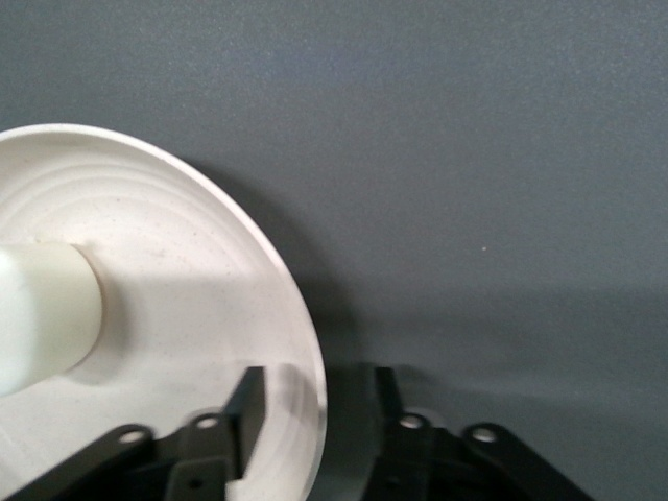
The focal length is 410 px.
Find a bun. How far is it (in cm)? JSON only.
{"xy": [42, 312], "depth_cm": 13.8}
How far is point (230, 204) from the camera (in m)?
0.14
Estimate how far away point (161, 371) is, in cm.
17.7
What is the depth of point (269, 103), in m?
0.16
